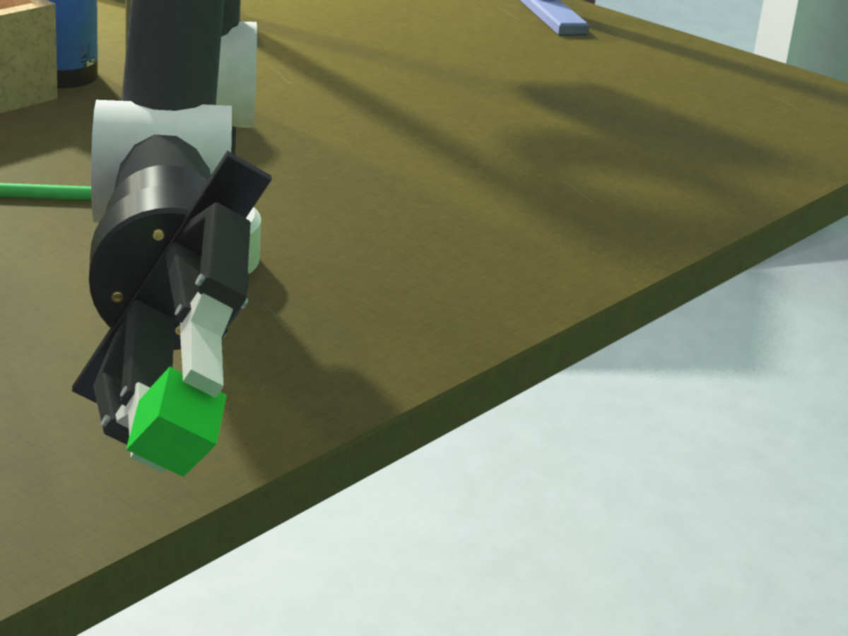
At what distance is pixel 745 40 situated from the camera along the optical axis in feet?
14.534

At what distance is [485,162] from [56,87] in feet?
1.101

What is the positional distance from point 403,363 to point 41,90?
463 millimetres

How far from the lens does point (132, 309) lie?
690 millimetres

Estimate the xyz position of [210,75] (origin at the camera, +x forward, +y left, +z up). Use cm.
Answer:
(82.6, 10.8, 12.3)

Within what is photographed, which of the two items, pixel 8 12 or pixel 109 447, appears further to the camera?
pixel 8 12

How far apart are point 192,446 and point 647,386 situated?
2132mm

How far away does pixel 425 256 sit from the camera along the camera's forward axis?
105.6 cm

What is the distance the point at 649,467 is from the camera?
2.447 metres

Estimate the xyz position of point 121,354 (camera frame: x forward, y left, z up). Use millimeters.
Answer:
(694, 129, -16)

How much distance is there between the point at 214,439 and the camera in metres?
0.585

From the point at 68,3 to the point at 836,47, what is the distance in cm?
210.6

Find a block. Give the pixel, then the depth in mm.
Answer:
(176, 423), 578 mm

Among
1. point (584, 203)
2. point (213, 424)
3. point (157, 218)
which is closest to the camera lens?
point (213, 424)

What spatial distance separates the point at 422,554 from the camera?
220.2 cm

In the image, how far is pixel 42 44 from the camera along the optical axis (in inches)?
48.10

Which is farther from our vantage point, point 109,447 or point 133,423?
point 109,447

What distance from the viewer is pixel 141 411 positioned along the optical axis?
0.596 m
